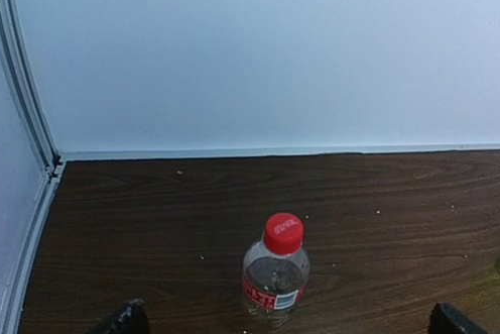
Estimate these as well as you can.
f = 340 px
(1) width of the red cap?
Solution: about 30 millimeters
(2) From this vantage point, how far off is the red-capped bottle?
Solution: about 270 millimeters
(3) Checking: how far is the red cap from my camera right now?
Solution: about 255 millimeters
